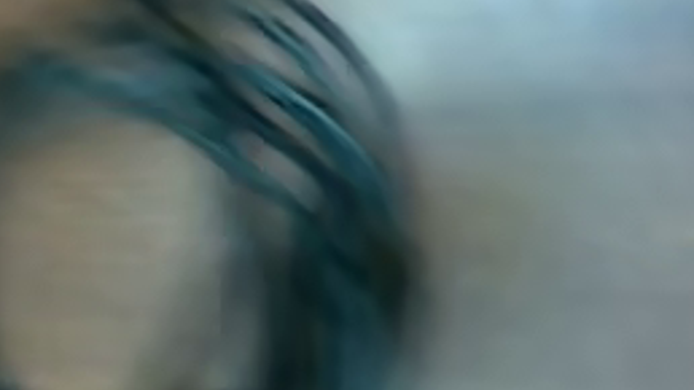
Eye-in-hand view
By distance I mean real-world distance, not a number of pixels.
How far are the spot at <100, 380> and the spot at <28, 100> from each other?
~81 mm

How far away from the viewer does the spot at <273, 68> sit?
~226 mm

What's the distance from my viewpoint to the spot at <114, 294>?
~234 mm

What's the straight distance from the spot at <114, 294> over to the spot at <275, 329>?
~46 mm

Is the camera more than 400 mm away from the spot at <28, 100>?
no

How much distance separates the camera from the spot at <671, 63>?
~217 mm

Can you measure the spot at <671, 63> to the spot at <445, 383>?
~93 mm

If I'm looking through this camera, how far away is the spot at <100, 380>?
~236 mm

